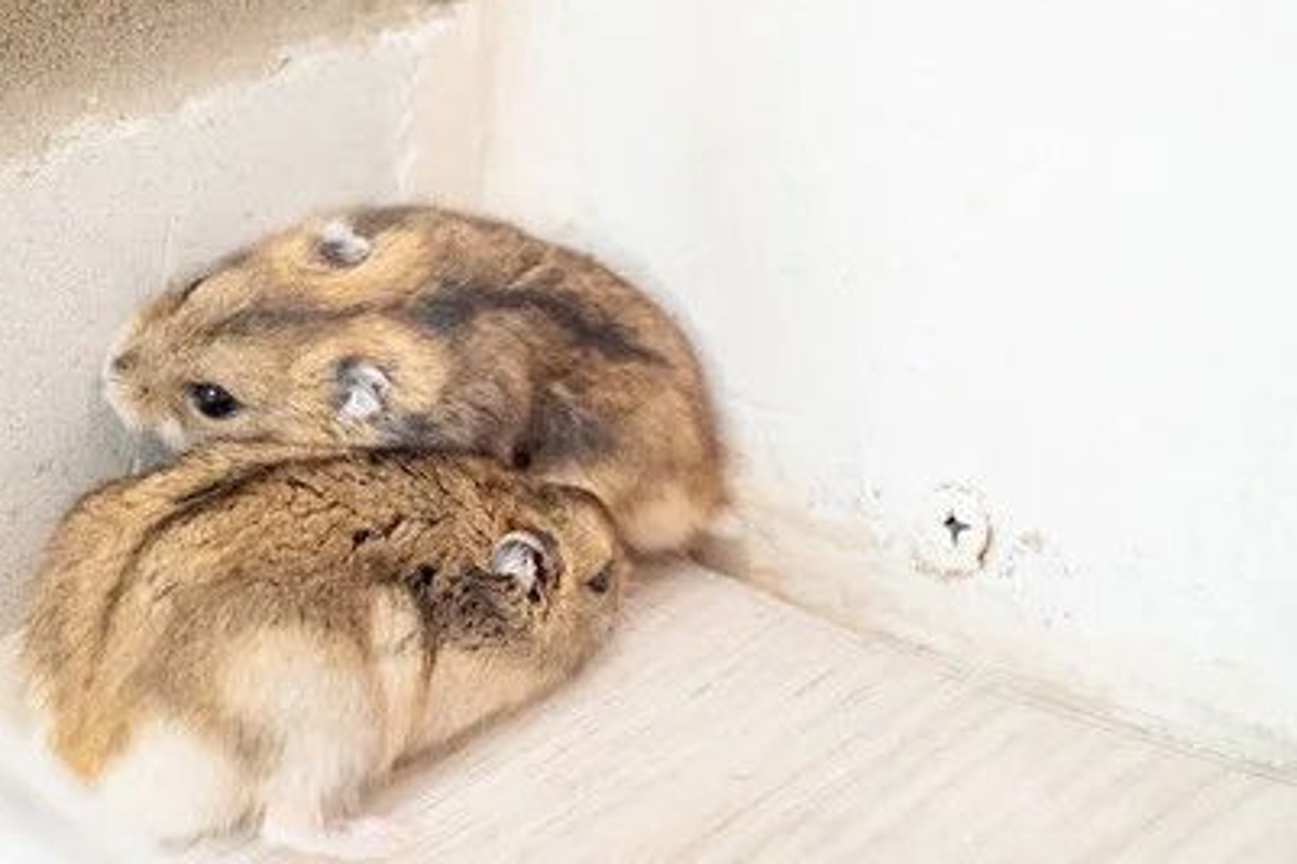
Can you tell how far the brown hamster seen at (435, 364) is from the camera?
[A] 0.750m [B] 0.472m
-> [B] 0.472m
